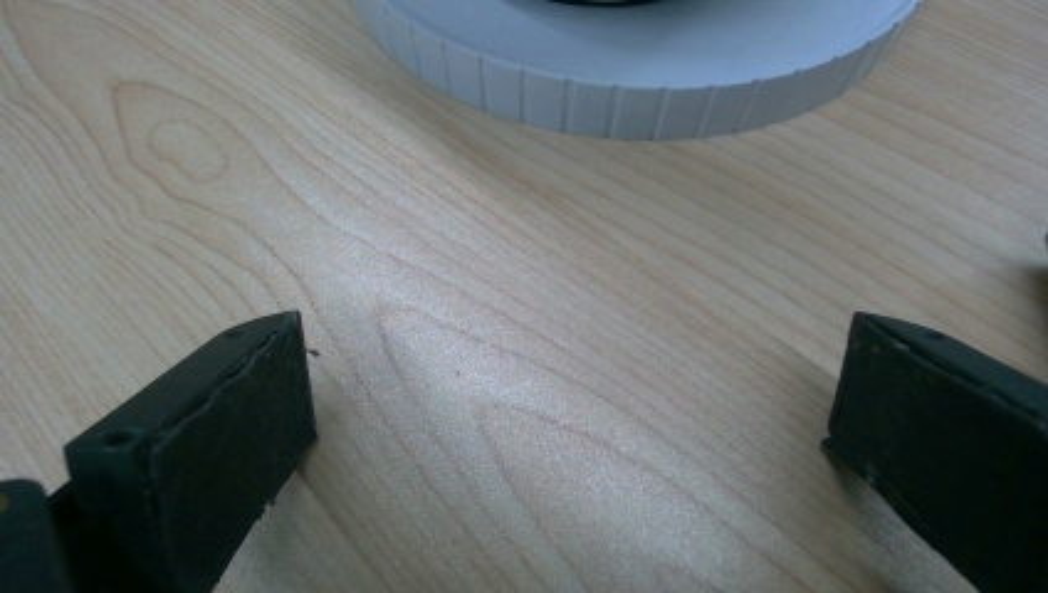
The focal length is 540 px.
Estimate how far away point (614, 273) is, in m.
0.11
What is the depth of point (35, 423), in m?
0.10
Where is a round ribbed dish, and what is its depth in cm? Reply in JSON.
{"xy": [643, 63], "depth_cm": 11.8}
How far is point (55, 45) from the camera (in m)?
0.14
